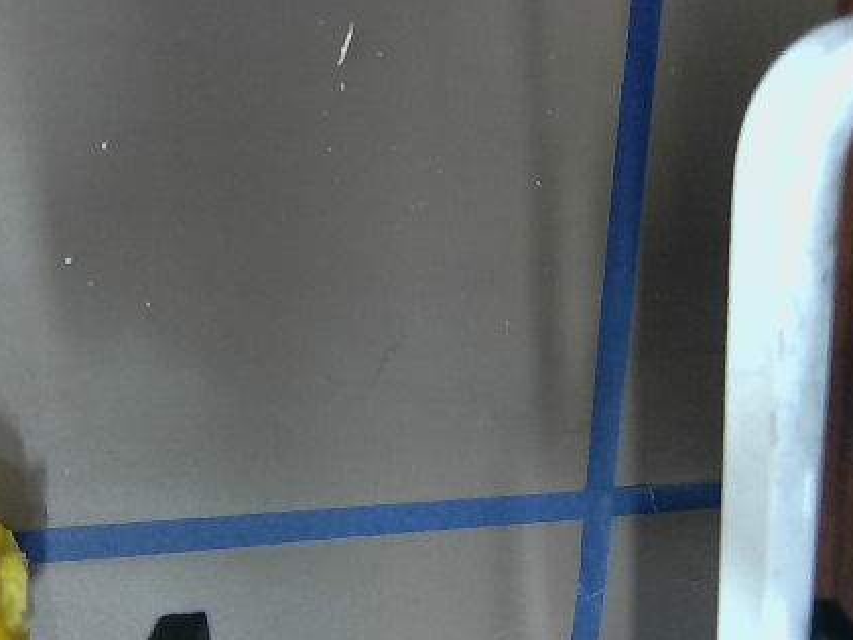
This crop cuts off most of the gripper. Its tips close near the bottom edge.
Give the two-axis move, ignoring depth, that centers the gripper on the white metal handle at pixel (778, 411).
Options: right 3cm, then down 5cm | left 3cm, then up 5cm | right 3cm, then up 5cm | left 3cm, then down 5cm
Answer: right 3cm, then up 5cm
